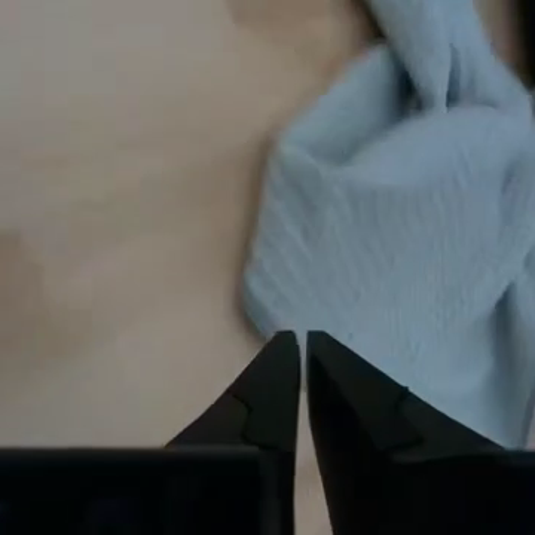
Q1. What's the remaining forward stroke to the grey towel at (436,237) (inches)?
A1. 5.4 in.

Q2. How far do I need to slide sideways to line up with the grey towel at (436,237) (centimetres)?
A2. 7.7 cm right.

